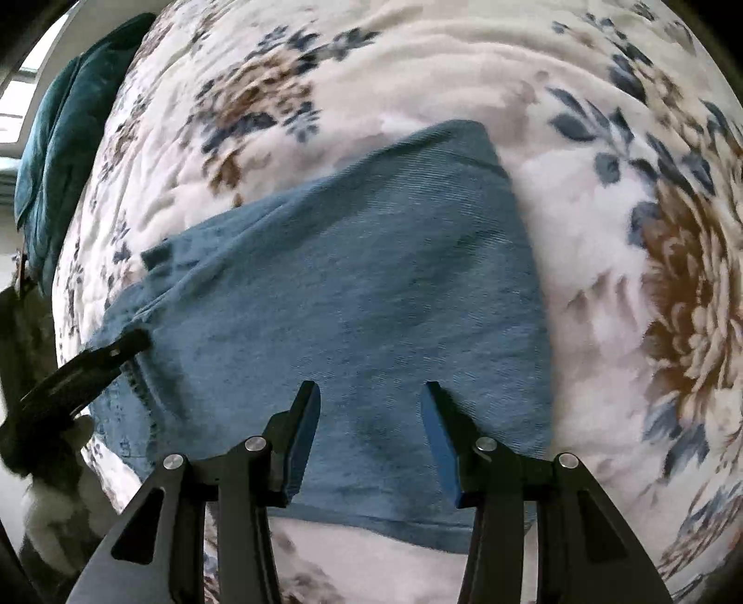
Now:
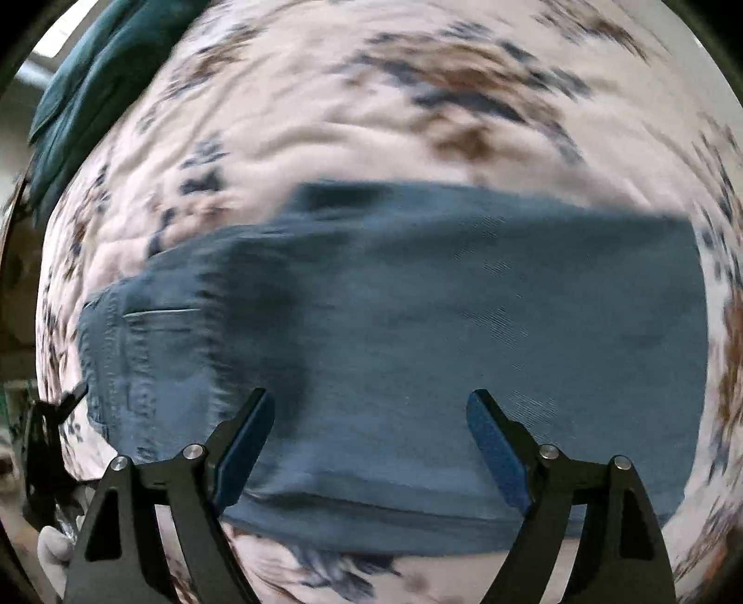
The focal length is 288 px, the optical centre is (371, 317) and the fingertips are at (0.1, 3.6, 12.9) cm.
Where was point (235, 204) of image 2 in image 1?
[133, 268]
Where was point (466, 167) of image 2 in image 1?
[230, 193]
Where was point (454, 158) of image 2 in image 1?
[223, 189]
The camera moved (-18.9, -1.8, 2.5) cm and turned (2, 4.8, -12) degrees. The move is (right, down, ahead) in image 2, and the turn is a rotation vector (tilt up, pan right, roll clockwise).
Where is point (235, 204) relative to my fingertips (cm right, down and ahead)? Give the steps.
Same point in image 1: (133, 268)
Lens distortion: too large to triangulate
Estimated depth ~ 23.1 cm
Right of the camera ~ -12.7 cm
Down from the camera ~ -10.5 cm
From the fingertips = (right, down, depth) - fingertips = (-12.7, -10.5, 23.1) - (0.1, 3.6, 12.9) = (-12.8, -14.1, 10.2) cm
Between the fingers? no
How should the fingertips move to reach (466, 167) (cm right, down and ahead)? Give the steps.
Same point in image 1: (230, 193)
Lens distortion: too large to triangulate
Estimated depth ~ 17.7 cm
Right of the camera ~ 6.8 cm
Down from the camera ~ -10.7 cm
From the fingertips = (right, down, depth) - fingertips = (6.8, -10.7, 17.7) - (0.1, 3.6, 12.9) = (6.7, -14.3, 4.8) cm
Between the fingers? no
